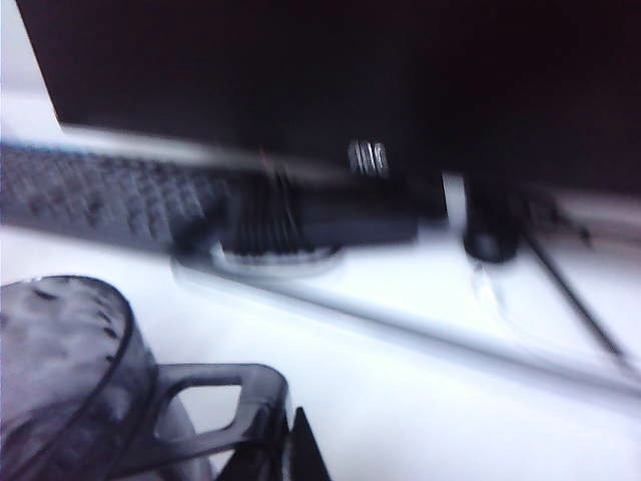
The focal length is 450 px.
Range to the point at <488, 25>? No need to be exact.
It's about 8 inches away.
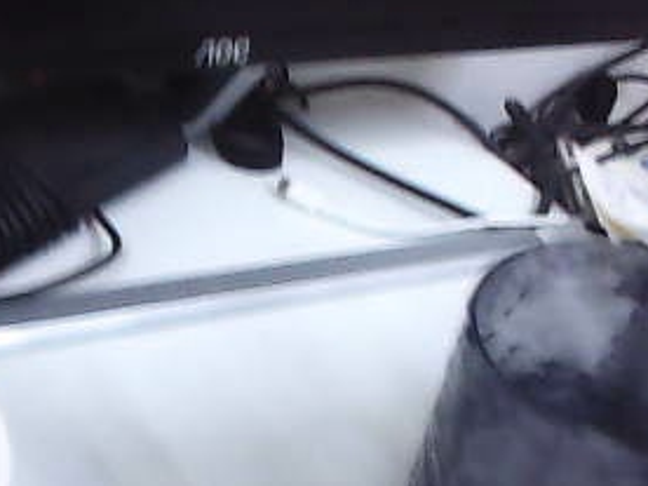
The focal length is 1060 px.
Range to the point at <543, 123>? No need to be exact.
It's about 27 inches away.
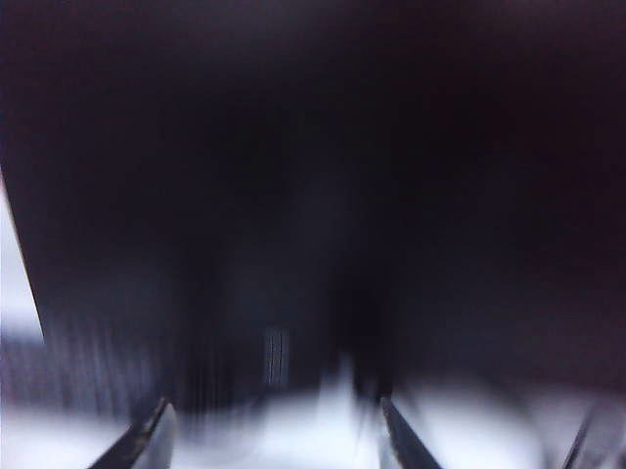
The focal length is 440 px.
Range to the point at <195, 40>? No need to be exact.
It's about 12 inches away.
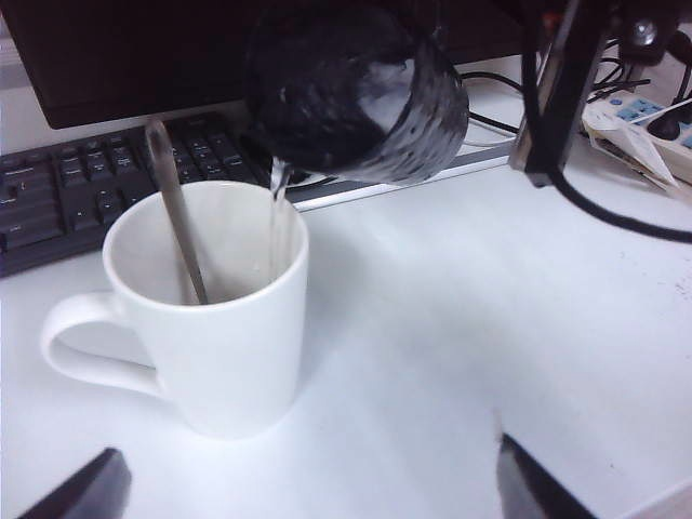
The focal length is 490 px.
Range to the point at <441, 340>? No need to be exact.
It's about 13 inches away.
